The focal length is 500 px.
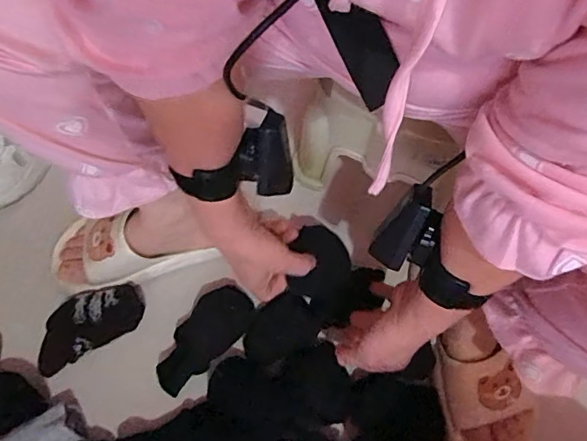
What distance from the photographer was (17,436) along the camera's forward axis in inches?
22.57

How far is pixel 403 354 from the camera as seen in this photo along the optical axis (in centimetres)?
46.7

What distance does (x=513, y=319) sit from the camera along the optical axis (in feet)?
1.38

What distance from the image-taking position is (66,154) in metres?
0.45

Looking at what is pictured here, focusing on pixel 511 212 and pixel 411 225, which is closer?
pixel 511 212

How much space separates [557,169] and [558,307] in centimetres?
14.1

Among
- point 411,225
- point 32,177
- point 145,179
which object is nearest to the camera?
point 411,225

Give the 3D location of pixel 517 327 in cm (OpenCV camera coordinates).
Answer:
(19.0, 8.9, 41.6)

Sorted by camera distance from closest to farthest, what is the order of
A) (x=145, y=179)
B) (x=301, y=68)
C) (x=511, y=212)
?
(x=511, y=212) → (x=301, y=68) → (x=145, y=179)

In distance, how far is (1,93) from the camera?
0.38 meters

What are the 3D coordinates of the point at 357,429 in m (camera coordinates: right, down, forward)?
(0.075, 0.233, 0.587)

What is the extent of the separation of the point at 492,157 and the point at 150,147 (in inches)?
12.61

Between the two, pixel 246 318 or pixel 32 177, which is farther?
pixel 32 177

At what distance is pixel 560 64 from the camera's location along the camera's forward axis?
0.21m

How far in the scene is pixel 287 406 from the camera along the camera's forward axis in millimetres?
599

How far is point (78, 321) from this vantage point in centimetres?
61.2

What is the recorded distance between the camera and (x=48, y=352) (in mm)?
630

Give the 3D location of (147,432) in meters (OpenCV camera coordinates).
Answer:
(-0.159, 0.234, 0.605)

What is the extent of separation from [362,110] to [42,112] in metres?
0.30

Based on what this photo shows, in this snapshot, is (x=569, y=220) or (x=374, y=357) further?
(x=374, y=357)

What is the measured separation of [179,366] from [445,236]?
37.7 centimetres

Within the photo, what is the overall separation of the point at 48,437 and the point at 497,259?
1.665 feet

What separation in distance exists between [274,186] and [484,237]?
20.3cm
